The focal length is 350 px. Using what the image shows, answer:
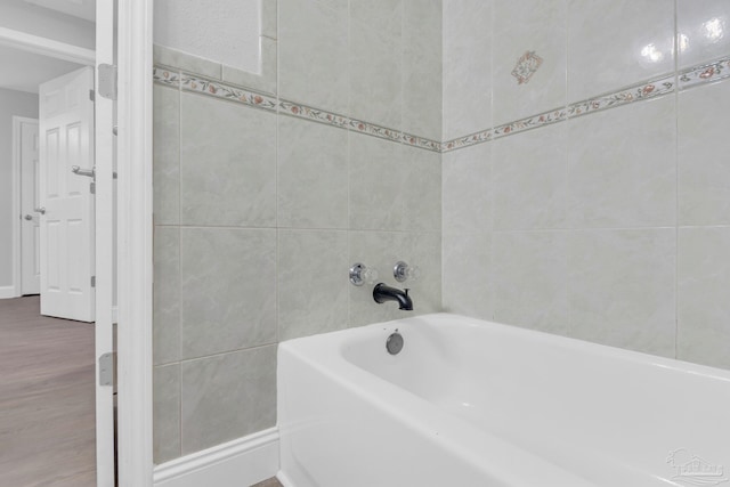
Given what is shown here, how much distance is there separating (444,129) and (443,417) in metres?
1.27

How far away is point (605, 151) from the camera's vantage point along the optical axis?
42.1 inches

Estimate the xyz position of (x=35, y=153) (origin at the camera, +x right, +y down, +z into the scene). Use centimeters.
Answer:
(-358, -98, 384)

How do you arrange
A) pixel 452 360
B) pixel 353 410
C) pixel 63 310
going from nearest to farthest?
pixel 353 410
pixel 452 360
pixel 63 310

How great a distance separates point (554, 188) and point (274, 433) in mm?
1213

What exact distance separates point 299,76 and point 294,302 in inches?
29.3

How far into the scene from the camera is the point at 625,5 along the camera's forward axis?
3.38 ft

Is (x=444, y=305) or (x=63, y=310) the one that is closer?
(x=444, y=305)

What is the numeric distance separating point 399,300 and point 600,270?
63cm

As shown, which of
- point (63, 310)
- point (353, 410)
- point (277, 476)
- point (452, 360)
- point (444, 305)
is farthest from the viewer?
point (63, 310)

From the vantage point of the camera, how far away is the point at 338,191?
126cm

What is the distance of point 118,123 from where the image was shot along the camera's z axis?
89cm

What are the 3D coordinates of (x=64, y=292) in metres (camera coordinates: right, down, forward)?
(-2.44, 0.40, 2.87)

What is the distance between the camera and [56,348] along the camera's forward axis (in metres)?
2.18

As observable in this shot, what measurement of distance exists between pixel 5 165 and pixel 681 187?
5447mm

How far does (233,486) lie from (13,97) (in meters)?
4.95

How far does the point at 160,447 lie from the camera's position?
93 centimetres

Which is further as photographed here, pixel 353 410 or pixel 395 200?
pixel 395 200

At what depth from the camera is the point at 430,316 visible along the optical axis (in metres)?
1.49

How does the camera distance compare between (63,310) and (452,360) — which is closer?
(452,360)

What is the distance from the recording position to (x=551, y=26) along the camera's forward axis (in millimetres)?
1191

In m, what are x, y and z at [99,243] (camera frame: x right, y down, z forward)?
(-0.70, 0.00, 0.93)

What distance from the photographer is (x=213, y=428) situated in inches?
39.5
